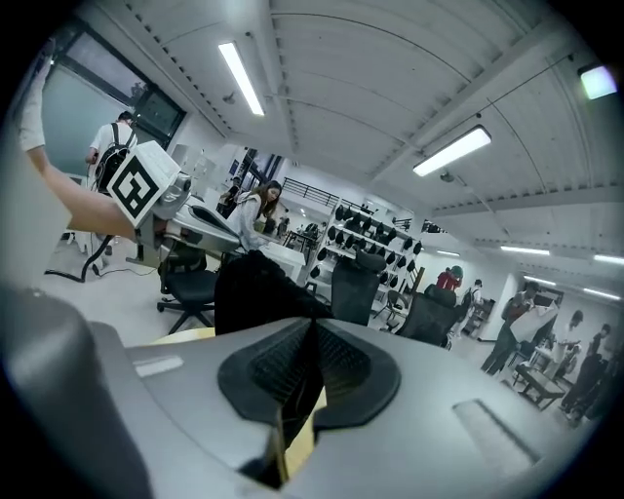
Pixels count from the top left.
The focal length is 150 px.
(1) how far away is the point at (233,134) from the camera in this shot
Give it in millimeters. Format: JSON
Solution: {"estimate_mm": 2891}
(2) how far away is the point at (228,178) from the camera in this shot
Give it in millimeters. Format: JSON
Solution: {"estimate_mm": 3775}
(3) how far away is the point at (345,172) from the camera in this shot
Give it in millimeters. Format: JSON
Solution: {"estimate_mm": 3101}
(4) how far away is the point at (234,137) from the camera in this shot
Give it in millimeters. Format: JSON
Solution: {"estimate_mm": 2917}
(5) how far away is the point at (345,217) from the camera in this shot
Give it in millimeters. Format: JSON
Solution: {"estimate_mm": 2595}
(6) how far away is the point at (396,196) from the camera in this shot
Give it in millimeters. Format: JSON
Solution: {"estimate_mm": 3117}
